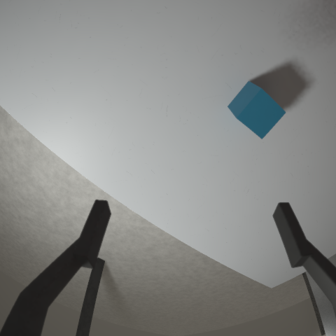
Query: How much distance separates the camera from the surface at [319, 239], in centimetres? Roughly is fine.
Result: I'd say 37 cm.
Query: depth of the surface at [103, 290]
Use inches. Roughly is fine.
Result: About 88 in.
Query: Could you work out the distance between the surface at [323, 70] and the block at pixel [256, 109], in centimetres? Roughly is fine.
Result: Around 12 cm, point to point.
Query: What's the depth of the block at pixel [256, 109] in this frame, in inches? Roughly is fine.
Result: It's about 7 in away.
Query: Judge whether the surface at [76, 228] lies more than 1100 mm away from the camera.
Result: Yes
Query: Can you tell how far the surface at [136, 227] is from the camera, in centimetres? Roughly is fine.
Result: It's roughly 140 cm from the lens.
